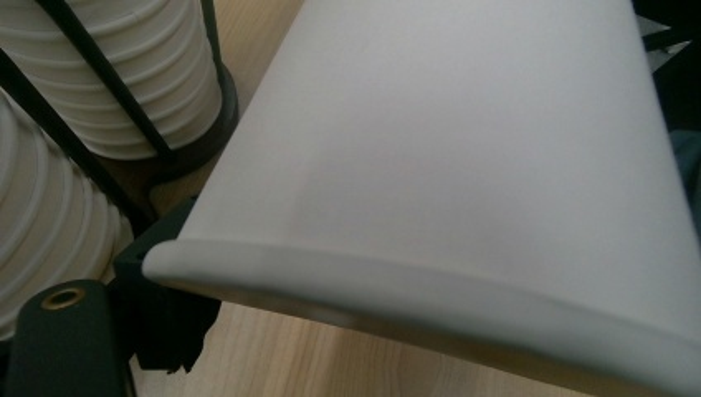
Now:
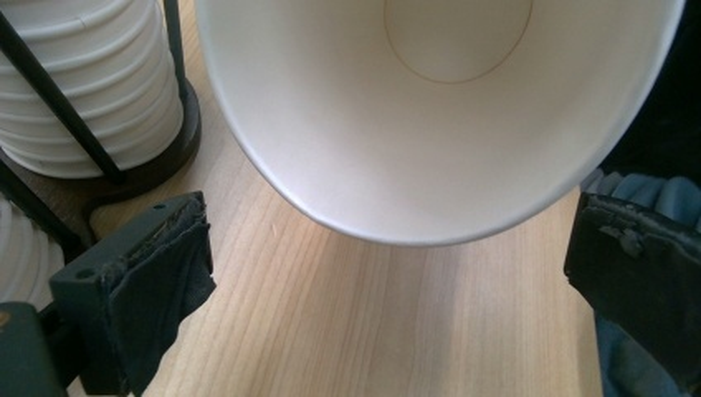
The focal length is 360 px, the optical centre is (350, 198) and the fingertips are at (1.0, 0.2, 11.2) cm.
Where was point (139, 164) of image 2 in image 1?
[187, 144]
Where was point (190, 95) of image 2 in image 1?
[227, 78]
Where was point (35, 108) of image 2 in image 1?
[101, 97]
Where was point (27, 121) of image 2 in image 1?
[94, 109]
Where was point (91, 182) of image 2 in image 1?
[148, 163]
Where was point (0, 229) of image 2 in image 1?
[86, 201]
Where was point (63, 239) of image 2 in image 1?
[130, 212]
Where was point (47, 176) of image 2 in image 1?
[110, 158]
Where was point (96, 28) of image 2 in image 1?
[147, 21]
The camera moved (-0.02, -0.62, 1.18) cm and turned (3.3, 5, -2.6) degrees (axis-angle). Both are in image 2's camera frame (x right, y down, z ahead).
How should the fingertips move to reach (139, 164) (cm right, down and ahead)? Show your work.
Match in image 1: (187, 144)
Lens distortion: small
With the camera's turn undone = (187, 144) rotated by (-3.3, -5, 2.6) degrees = (151, 155)
Parallax in x = 151 - 139 = 12 px
Pixels from centre = 151 - 350 = -199 px
Depth = (focal length * move right - pixels from centre * move ahead) / parallax = (360 * (-0.02) - (-199) * 1.18) / 12 = (-7.2 - (-234.82)) / 12 = 227.62 / 12 = 19.0 cm
Right of the camera = (x - centre x) * depth / focal length = (139 - 350) * 19.0 / 360 = -11.1 cm
Down from the camera = (y - centre y) * depth / focal length = (164 - 198) * 19.0 / 360 = -1.8 cm
From the fingertips = (right, down, depth) - fingertips = (-11.1, -1.8, 19.0) - (1.0, 0.2, 11.2) = (-12.1, -2.0, 7.8) cm
Would the fingertips close on that exact spot? no
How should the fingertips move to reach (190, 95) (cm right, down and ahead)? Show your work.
Match in image 1: (227, 78)
Lens distortion: small
With the camera's turn undone = (227, 78) rotated by (-3.3, -5, 2.6) degrees = (199, 91)
Parallax in x = 199 - 190 = 9 px, too small to triangulate
Depth by eye: about 21.8 cm
Right of the camera = (x - centre x) * depth / focal length = (190 - 350) * 21.8 / 360 = -9.7 cm
Down from the camera = (y - centre y) * depth / focal length = (95 - 198) * 21.8 / 360 = -6.2 cm
From the fingertips = (right, down, depth) - fingertips = (-9.7, -6.2, 21.8) - (1.0, 0.2, 11.2) = (-10.7, -6.4, 10.6) cm
Would the fingertips close on that exact spot? no
